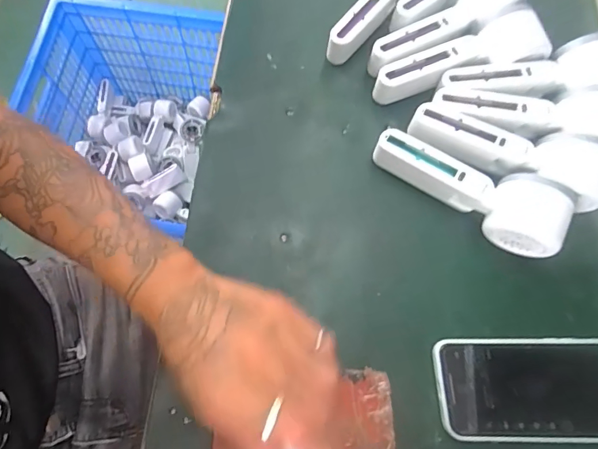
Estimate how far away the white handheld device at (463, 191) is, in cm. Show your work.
Edges: (372, 159), (568, 231)
Actual size ≈ 18.6 cm
Apparent size = √((568 - 372)² + (231 - 159)²) = 209 px
Focal length ≈ 420 px
Depth = focal length · actual size / apparent size = 420 · 18.6 / 209 = 37.4 cm
